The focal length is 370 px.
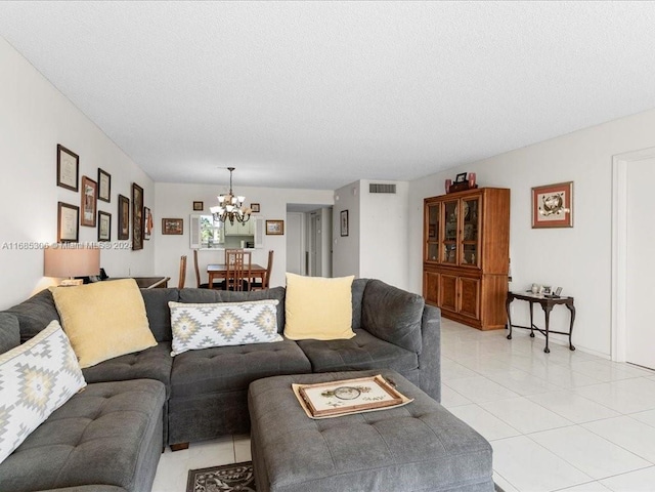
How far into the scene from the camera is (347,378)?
1924mm

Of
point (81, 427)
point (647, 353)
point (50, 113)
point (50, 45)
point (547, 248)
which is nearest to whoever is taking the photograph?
point (81, 427)

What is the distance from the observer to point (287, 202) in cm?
786

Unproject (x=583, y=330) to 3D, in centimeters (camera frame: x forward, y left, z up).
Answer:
(384, -264, -87)

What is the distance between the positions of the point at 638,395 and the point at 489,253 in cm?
220

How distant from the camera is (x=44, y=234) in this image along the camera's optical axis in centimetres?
258

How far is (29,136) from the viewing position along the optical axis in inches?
92.8

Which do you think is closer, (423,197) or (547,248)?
(547,248)

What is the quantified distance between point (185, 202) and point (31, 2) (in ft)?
18.6

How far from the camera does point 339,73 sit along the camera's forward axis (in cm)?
253

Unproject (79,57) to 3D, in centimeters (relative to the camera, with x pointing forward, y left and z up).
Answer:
(233, 155, 117)

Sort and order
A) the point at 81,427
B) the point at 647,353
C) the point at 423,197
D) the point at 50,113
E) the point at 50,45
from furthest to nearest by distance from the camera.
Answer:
the point at 423,197, the point at 647,353, the point at 50,113, the point at 50,45, the point at 81,427

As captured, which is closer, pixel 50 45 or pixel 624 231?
pixel 50 45

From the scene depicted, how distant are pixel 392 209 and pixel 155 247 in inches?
179

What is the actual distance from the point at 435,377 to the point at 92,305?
7.08 feet

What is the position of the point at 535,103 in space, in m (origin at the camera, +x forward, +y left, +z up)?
(3.07, -1.72, 1.18)

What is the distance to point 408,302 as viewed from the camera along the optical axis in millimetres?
2500

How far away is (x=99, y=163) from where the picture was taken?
373cm

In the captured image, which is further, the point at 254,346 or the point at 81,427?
the point at 254,346

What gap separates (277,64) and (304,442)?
2167 millimetres

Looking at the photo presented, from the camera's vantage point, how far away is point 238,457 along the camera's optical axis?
1956 millimetres

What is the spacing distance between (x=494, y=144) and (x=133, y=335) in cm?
417

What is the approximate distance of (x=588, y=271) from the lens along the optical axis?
380 cm
